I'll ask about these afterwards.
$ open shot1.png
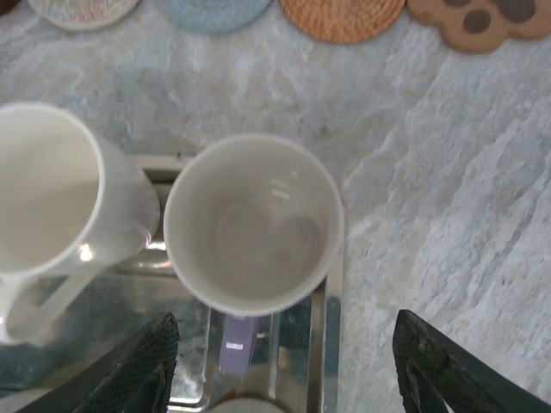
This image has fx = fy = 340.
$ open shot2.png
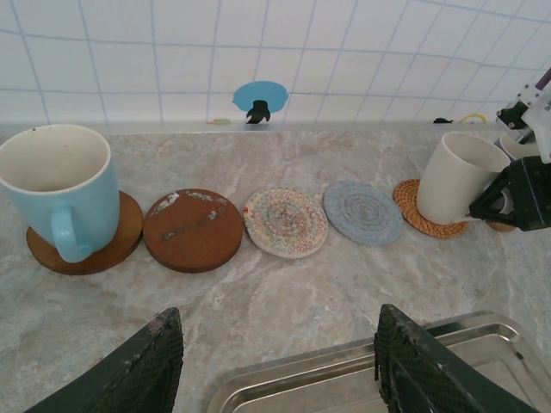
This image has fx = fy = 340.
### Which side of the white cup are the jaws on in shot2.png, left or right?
left

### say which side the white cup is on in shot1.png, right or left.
left

